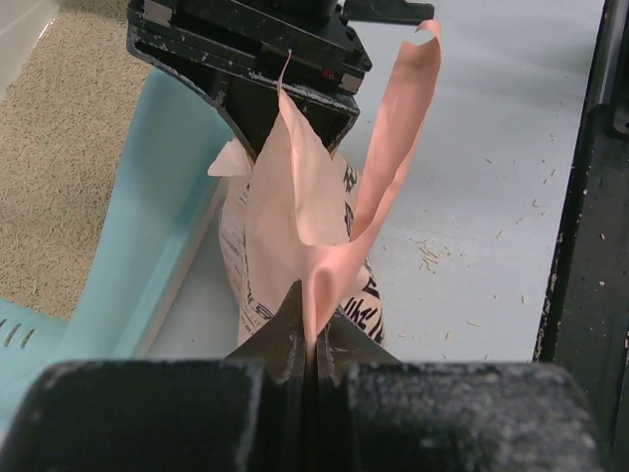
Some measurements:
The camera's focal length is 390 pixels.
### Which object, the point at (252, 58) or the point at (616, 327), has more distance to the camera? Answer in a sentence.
The point at (616, 327) is the farther one.

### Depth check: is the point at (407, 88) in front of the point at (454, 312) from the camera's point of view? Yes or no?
Yes

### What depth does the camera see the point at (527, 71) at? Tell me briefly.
About 415 millimetres from the camera.

